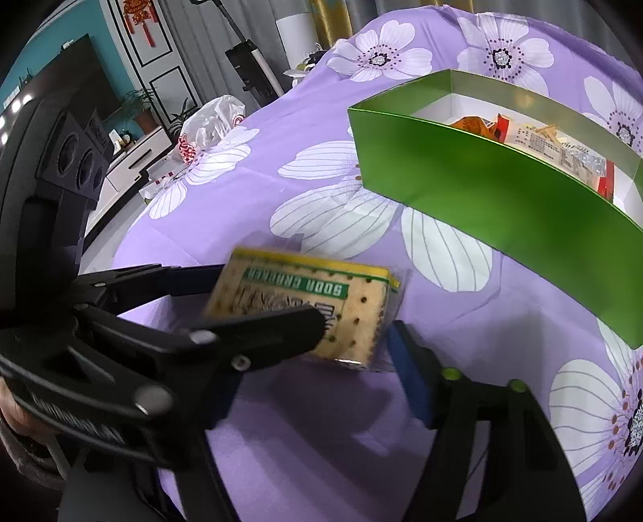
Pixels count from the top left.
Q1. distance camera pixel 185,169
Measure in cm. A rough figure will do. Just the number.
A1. 32

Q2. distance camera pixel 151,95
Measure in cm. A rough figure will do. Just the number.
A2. 134

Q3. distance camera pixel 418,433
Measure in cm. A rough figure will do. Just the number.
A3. 8

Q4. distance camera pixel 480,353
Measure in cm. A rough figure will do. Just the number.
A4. 10

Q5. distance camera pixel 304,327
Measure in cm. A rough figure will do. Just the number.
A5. 8

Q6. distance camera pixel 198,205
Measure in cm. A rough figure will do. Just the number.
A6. 23

